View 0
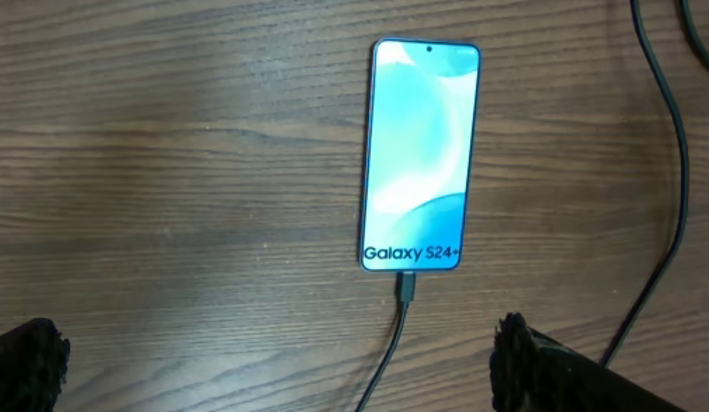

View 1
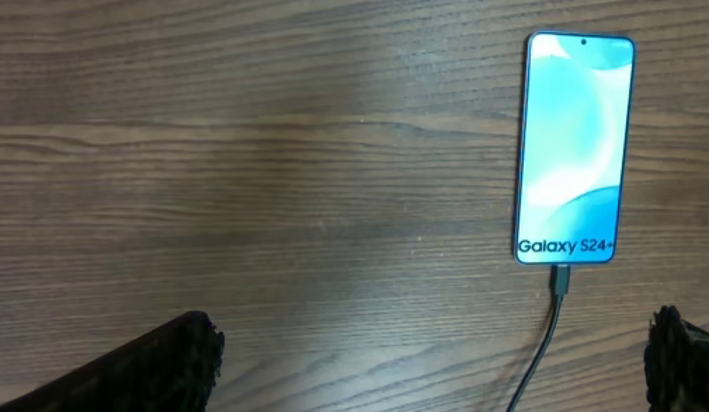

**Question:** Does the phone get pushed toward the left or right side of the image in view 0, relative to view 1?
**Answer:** left

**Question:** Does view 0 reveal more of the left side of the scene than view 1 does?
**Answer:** no

